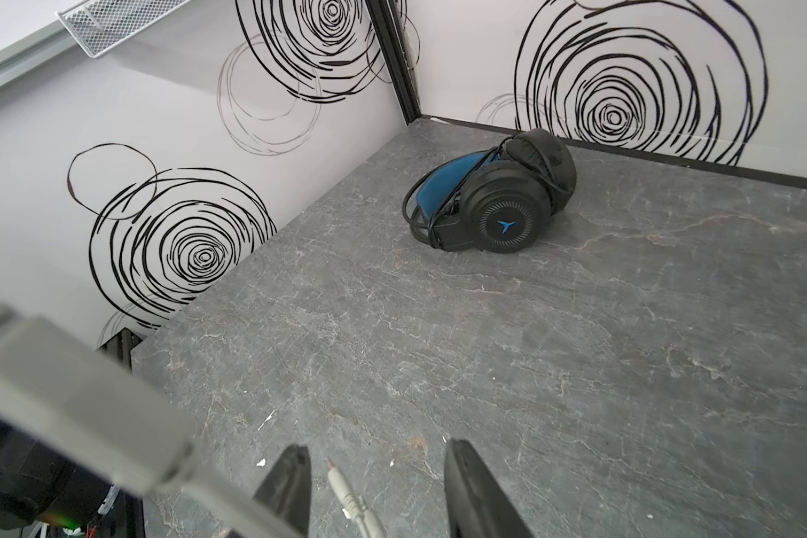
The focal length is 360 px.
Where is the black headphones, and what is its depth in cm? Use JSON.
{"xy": [488, 199], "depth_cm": 38.9}
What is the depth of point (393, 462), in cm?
33.1
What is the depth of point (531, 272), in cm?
41.1
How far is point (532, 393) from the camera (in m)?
0.325
